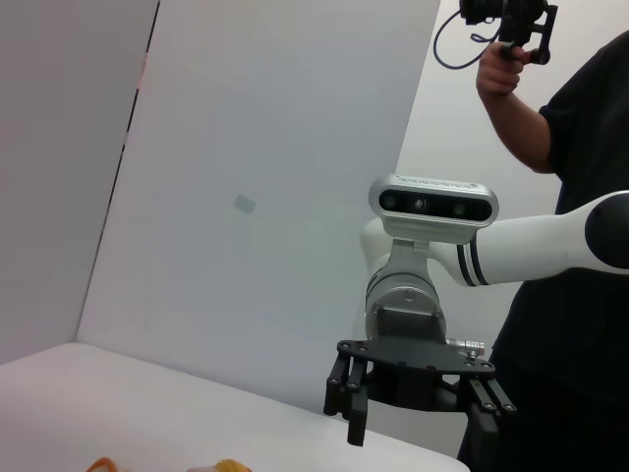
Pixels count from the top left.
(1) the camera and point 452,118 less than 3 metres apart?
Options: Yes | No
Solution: Yes
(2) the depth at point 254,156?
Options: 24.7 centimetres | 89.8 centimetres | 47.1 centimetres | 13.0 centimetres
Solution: 89.8 centimetres
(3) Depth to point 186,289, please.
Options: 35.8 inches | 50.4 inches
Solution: 35.8 inches
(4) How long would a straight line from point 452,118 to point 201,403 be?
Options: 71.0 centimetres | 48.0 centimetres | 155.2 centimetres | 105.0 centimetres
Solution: 105.0 centimetres
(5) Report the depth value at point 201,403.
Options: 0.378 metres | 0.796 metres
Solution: 0.796 metres
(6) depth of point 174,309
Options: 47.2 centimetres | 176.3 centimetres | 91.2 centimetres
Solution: 91.2 centimetres
